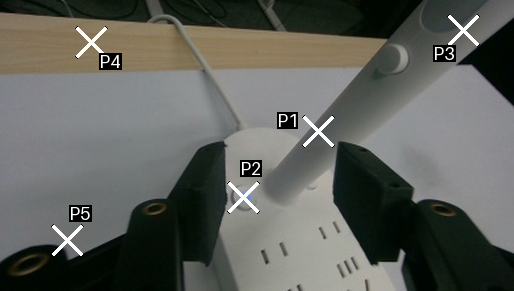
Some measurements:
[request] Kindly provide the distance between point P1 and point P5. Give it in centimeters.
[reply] Around 14.8 cm
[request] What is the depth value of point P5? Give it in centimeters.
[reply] Around 14.5 cm
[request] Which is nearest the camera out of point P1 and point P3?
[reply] Point P3
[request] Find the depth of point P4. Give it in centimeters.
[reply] Around 25.0 cm
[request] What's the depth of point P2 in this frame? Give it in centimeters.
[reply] Around 15.9 cm
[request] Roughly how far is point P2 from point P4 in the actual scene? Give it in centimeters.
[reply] Around 21.9 cm
